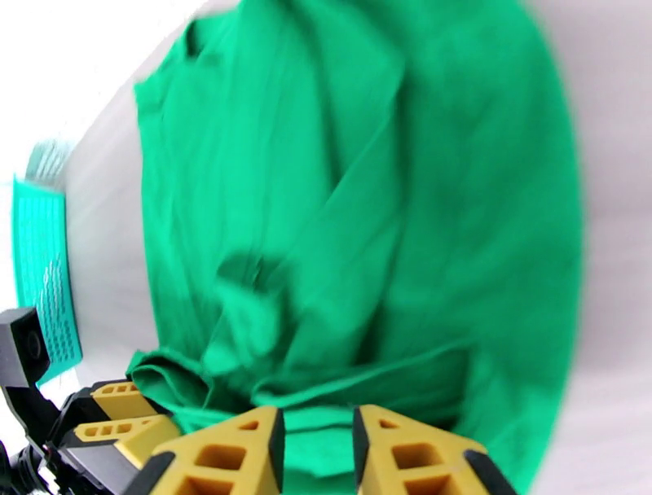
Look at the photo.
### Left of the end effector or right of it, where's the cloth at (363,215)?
My answer: right.

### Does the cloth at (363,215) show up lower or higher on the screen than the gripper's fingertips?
The cloth at (363,215) is higher in the photo.

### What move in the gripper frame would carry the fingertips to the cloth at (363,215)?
Go 1.1 centimetres right, 4.1 centimetres up and 5.5 centimetres forward.

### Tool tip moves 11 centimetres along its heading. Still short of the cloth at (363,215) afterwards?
No

